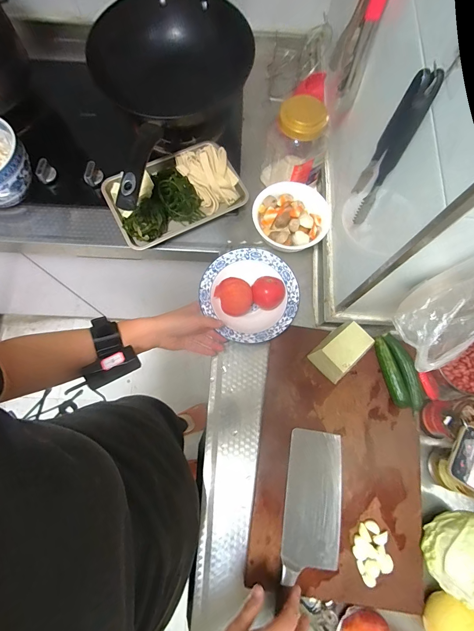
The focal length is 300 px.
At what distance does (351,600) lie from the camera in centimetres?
45.5

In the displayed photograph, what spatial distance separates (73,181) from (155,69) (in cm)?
33.4

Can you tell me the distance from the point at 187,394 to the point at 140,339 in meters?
0.937

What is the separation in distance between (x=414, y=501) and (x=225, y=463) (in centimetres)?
41.0

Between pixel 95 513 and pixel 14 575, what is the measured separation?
58 mm

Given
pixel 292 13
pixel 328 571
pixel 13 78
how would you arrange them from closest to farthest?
1. pixel 328 571
2. pixel 13 78
3. pixel 292 13

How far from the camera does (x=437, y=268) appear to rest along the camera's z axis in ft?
1.164

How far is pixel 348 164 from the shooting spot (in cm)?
59.2

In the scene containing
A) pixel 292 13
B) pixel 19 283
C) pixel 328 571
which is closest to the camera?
pixel 328 571

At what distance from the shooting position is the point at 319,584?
1.481 ft

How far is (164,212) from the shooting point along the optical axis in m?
0.619

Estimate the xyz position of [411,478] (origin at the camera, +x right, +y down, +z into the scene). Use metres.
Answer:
(0.283, 0.264, 0.495)

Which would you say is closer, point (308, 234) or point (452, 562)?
point (452, 562)

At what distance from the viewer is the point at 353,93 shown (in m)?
0.516

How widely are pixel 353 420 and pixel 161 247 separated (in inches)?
19.16

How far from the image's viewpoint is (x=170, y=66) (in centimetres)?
71.7

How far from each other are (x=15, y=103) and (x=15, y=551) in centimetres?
78.2

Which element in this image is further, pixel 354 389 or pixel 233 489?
pixel 233 489

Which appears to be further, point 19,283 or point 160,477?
point 19,283

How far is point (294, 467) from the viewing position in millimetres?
496

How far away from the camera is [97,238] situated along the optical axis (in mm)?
640

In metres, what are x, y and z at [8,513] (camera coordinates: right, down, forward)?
(-0.151, 0.131, 0.202)

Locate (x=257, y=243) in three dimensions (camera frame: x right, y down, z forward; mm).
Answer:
(43, -151, 636)
